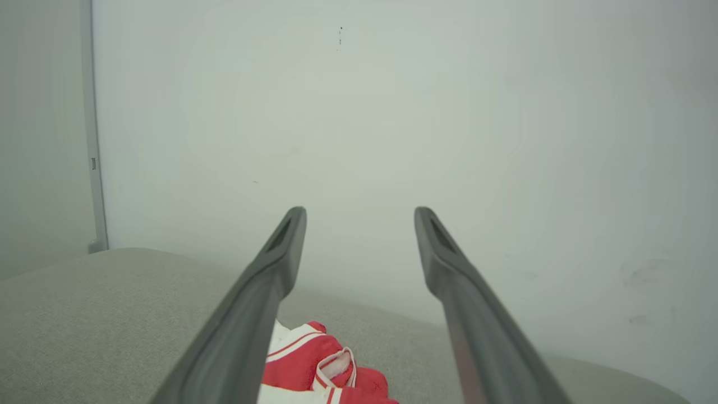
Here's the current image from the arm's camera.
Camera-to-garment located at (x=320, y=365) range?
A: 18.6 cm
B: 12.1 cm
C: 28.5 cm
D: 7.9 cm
C
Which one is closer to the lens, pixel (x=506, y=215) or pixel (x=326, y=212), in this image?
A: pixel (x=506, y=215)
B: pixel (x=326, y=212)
A
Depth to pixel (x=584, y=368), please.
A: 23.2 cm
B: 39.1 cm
B
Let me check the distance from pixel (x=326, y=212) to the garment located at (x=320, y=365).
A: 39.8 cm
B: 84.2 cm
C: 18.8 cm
A
